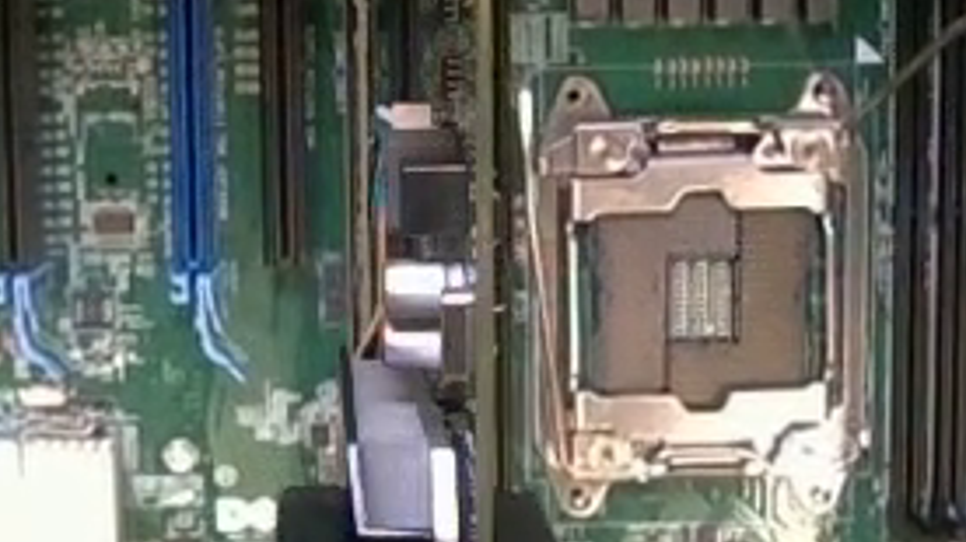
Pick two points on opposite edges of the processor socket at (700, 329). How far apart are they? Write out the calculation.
Real size ≈ 8.2 cm
Opposite edges: (698, 122), (703, 475)
Apparent size = √((703 - 698)² + (475 - 122)²) = 353 px
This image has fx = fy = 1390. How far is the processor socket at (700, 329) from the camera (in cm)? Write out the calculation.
Depth = focal length · real size / apparent size = 1390 · 8.2 / 353 = 32.3 cm
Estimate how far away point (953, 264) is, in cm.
31.3
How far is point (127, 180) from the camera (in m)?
0.317
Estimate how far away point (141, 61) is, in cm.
31.6
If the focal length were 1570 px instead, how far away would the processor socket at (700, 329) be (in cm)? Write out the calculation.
Depth = focal length · real size / apparent size = 1570 · 8.2 / 353 = 36.5 cm
